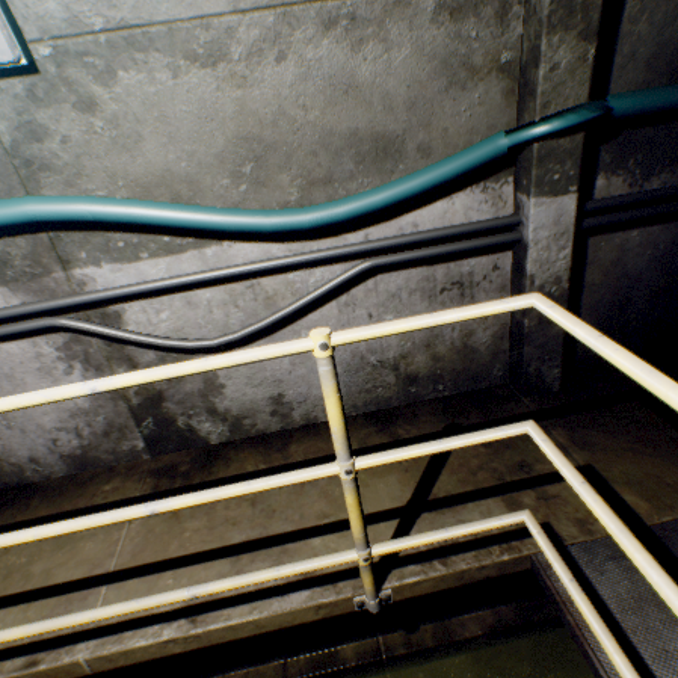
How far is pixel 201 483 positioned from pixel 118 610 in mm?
1065

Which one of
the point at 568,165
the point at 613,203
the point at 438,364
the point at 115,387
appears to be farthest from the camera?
the point at 438,364

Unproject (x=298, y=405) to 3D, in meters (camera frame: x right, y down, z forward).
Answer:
(-0.27, 0.46, 3.21)

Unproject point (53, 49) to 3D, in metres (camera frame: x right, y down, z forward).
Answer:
(-1.20, -1.21, 2.24)

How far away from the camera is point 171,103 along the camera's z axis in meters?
2.41

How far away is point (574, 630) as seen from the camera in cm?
172

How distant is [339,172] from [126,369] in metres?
1.69

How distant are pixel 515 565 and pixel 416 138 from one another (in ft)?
7.13

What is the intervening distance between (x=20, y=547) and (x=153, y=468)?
0.79m

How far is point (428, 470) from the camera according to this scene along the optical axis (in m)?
2.66

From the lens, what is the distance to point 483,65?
2.50m

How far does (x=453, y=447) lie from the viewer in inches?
67.6

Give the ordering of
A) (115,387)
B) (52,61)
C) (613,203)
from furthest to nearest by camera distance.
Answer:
(613,203), (52,61), (115,387)

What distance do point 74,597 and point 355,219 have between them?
2333 mm

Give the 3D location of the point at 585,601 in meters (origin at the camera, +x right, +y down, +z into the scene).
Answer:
(0.84, 0.90, 1.53)

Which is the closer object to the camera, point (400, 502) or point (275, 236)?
point (400, 502)

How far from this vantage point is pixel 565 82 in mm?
2378

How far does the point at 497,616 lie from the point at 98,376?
2691 mm

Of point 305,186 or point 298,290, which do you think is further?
point 298,290

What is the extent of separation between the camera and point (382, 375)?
3.20m

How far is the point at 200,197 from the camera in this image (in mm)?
2612

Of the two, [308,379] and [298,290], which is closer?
[298,290]

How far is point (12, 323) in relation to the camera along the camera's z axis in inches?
106
